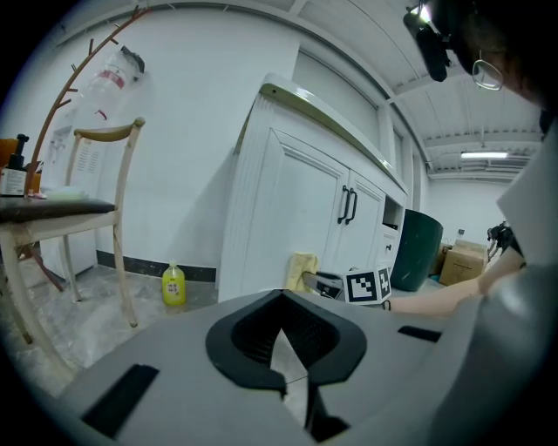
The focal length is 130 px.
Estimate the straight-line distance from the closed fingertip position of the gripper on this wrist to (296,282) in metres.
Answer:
0.256

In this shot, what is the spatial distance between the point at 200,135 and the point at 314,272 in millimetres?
871

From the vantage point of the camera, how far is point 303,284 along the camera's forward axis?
0.337 metres

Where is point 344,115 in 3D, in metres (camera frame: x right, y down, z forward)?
(0.771, -1.267, 1.183)

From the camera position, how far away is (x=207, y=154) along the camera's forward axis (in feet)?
2.067

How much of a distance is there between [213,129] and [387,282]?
0.980m

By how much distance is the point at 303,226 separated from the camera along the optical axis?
34.6 centimetres

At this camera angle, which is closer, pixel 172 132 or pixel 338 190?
pixel 338 190

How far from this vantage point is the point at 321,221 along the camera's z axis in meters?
0.370

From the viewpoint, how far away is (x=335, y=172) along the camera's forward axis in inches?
14.55

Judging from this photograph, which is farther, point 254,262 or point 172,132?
point 172,132

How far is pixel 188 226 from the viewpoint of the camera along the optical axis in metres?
0.639

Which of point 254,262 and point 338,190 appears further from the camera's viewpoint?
point 338,190

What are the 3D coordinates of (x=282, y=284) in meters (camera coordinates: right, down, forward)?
(0.011, 0.167, 0.340)

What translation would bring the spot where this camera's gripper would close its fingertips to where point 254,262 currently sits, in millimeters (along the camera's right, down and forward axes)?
(-66, 39, 189)

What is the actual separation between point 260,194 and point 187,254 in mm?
645

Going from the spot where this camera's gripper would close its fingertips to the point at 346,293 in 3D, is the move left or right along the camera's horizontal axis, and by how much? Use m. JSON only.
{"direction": "right", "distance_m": 0.120}

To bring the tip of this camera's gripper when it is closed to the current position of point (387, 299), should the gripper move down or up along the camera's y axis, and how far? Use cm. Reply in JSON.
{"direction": "down", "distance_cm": 9.2}

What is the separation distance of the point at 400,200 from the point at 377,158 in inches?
15.48

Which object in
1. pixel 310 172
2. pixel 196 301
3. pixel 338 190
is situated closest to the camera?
pixel 310 172

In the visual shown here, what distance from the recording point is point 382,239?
54.3cm

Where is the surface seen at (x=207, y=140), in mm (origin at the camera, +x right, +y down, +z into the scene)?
(-400, -470, 619)

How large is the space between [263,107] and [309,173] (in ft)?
0.671

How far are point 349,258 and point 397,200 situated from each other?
19.74 inches

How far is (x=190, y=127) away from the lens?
56.6cm

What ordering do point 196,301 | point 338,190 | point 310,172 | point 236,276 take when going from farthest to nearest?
point 196,301
point 338,190
point 310,172
point 236,276

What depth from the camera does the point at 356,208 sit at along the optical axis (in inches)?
16.88
